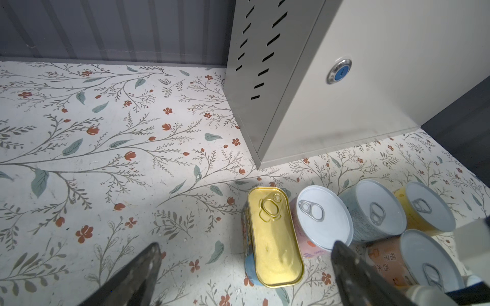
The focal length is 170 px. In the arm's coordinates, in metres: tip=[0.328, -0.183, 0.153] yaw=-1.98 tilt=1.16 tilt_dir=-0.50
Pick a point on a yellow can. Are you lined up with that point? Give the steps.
Yellow can: at (424, 203)
Where the gripper would land if it went straight down: (217, 280)
Offset right in the image ~ 0.301 m
Offset up in the image ~ 0.088 m
Image right, in the arm's axes = (cos(yaw), sin(yaw)) = (cos(-1.98), sin(-1.98)) = (-0.398, -0.917)
Image up, in the arm's axes = (-sin(yaw), cos(yaw)) = (0.917, -0.398)
Move = offset right * image right + offset up * image up = 0.301 * (-0.398, -0.917) + 0.088 * (0.917, -0.398) = (-0.039, -0.311) m
Goal = tip + move = (0.328, -0.183) + (-0.039, -0.311) = (0.289, -0.494) m
Distance to move = sqrt((-0.039)**2 + (-0.311)**2) = 0.313 m
Lined up (within 0.02 m)? 0.313 >= 0.02, so no
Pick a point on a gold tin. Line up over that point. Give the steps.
Gold tin: at (276, 238)
Where the gripper would land if it went straight down: (217, 280)
Offset right in the image ~ 0.057 m
Offset up in the image ~ 0.034 m
Image right, in the arm's axes = (cos(yaw), sin(yaw)) = (cos(-1.98), sin(-1.98)) = (-0.398, -0.917)
Image up, in the arm's axes = (-sin(yaw), cos(yaw)) = (0.917, -0.398)
Move = offset right * image right + offset up * image up = 0.057 * (-0.398, -0.917) + 0.034 * (0.917, -0.398) = (0.008, -0.066) m
Goal = tip + move = (0.328, -0.183) + (0.008, -0.066) = (0.336, -0.249) m
Distance to move = sqrt(0.008**2 + (-0.066)**2) = 0.066 m
Lined up already (within 0.02 m)? 0.066 >= 0.02, so no
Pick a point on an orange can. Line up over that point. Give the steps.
Orange can: at (413, 262)
Where the gripper would land if it went straight down: (217, 280)
Offset right in the image ~ 0.223 m
Offset up in the image ~ 0.013 m
Image right, in the arm's axes = (cos(yaw), sin(yaw)) = (cos(-1.98), sin(-1.98)) = (-0.398, -0.917)
Image up, in the arm's axes = (-sin(yaw), cos(yaw)) = (0.917, -0.398)
Move = offset right * image right + offset up * image up = 0.223 * (-0.398, -0.917) + 0.013 * (0.917, -0.398) = (-0.077, -0.210) m
Goal = tip + move = (0.328, -0.183) + (-0.077, -0.210) = (0.251, -0.393) m
Distance to move = sqrt((-0.077)**2 + (-0.210)**2) = 0.224 m
Lined up already (within 0.02 m)? 0.224 >= 0.02, so no
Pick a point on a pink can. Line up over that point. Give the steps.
Pink can: at (322, 217)
Where the gripper would land if it went straight down: (217, 280)
Offset right in the image ~ 0.115 m
Offset up in the image ~ 0.055 m
Image right, in the arm's axes = (cos(yaw), sin(yaw)) = (cos(-1.98), sin(-1.98)) = (-0.398, -0.917)
Image up, in the arm's axes = (-sin(yaw), cos(yaw)) = (0.917, -0.398)
Move = offset right * image right + offset up * image up = 0.115 * (-0.398, -0.917) + 0.055 * (0.917, -0.398) = (0.005, -0.127) m
Goal = tip + move = (0.328, -0.183) + (0.005, -0.127) = (0.333, -0.310) m
Distance to move = sqrt(0.005**2 + (-0.127)**2) = 0.127 m
Lined up already (within 0.02 m)? 0.127 >= 0.02, so no
